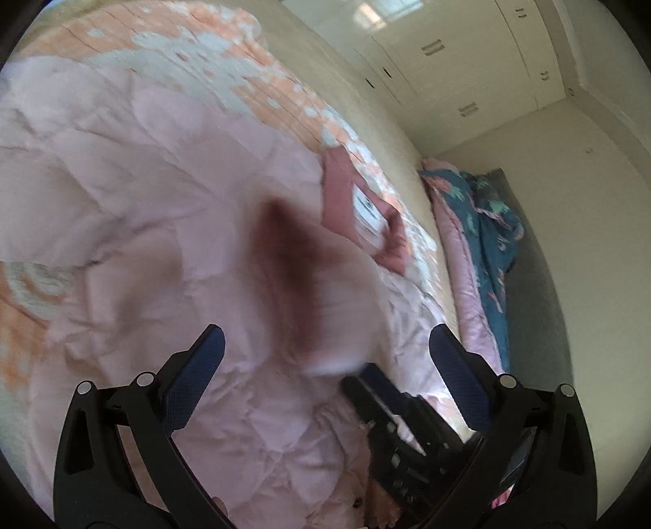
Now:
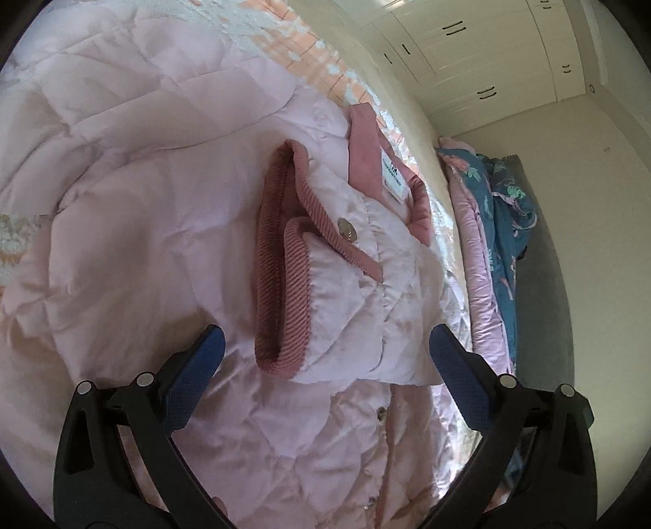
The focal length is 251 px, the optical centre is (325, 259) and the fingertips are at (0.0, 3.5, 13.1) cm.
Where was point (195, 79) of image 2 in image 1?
[189, 150]
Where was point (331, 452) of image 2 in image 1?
[315, 451]
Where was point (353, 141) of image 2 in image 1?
[327, 185]
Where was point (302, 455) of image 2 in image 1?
[289, 451]
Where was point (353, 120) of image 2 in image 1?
[327, 165]
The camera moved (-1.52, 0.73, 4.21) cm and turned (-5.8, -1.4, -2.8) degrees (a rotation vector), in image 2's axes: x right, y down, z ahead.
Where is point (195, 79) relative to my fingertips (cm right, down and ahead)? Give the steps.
Same point in image 1: (189, 150)
Lens distortion: too large to triangulate
Depth ≈ 11.1 cm
Right of the camera ≈ -8.1 cm
Down from the camera ≈ -11.2 cm
From the fingertips = (right, down, depth) − fingertips = (-8.1, -11.2, 11.1) − (0.0, 3.5, 13.1) = (-8.1, -14.7, -2.0) cm
Is that point where the fingertips would close? no
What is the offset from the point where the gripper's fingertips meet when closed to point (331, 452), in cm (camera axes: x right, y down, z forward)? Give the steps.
Same point in image 1: (315, 451)
Lens distortion: too large to triangulate
Depth ≈ 13.5 cm
Right of the camera ≈ 0.5 cm
Down from the camera ≈ 13.3 cm
From the fingertips = (right, down, depth) − fingertips = (0.5, 13.3, 13.5) − (0.0, 3.5, 13.1) = (0.5, 9.8, 0.4) cm
Is that point where the fingertips would close? no
